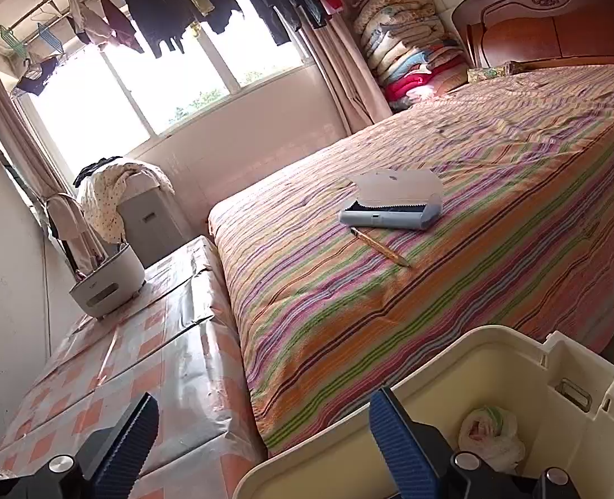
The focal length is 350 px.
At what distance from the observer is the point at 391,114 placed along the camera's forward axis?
2.60 metres

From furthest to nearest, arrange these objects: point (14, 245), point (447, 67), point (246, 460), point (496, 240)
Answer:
point (447, 67), point (14, 245), point (496, 240), point (246, 460)

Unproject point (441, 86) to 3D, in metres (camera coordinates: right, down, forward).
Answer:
(0.975, -1.181, 2.136)

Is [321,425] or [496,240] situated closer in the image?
[321,425]

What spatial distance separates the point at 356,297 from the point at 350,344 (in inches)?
2.01

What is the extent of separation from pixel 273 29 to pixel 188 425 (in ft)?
8.96

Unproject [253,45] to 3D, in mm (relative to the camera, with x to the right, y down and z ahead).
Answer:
(-395, -1804, 2600)

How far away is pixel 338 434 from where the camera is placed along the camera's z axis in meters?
0.19

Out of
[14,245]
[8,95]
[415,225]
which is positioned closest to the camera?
[415,225]

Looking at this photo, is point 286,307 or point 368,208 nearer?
point 286,307

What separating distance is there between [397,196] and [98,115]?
276.1 cm

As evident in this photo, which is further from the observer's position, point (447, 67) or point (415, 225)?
point (447, 67)

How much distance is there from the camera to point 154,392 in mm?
345

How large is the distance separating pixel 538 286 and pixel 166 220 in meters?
2.13

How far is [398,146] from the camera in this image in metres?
0.88

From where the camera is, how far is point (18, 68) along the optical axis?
1.49m

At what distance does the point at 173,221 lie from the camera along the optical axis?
212.6cm

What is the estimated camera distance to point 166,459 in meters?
0.23

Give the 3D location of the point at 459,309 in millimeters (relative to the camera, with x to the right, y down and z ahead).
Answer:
(154, 54, 319)

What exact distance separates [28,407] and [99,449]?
73.1 centimetres

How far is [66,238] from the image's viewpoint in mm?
1447

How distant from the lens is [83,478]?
2.19 inches

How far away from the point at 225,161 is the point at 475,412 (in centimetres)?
274.5
